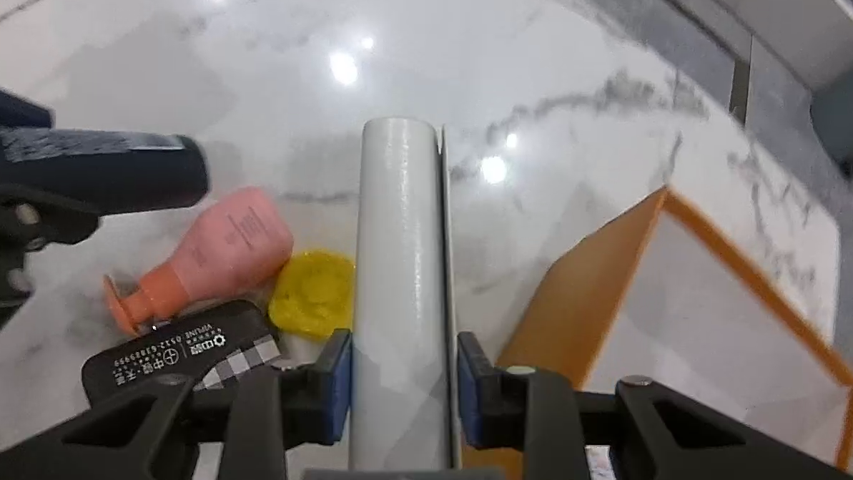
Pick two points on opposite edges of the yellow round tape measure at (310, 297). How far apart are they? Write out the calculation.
Real size ≈ 4.9 cm
Edges: (308, 341), (313, 249)
Apparent size = √((313 - 308)² + (341 - 249)²) = 92 px
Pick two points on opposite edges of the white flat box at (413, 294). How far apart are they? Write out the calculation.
Real size ≈ 2.5 cm
Edges: (355, 294), (451, 294)
Apparent size = 451 - 355 = 96 px
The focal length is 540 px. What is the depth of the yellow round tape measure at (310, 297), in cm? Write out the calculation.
Depth = focal length · real size / apparent size = 540 · 4.9 / 92 = 28.8 cm
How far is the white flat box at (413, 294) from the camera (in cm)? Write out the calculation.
Depth = focal length · real size / apparent size = 540 · 2.5 / 96 = 14.1 cm
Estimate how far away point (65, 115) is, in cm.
29.5
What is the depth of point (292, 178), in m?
0.322
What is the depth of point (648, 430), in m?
0.070
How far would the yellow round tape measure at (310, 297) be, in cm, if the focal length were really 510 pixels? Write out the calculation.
Depth = focal length · real size / apparent size = 510 · 4.9 / 92 = 27.2 cm
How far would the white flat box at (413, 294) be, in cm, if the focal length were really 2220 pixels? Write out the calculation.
Depth = focal length · real size / apparent size = 2220 · 2.5 / 96 = 57.8 cm
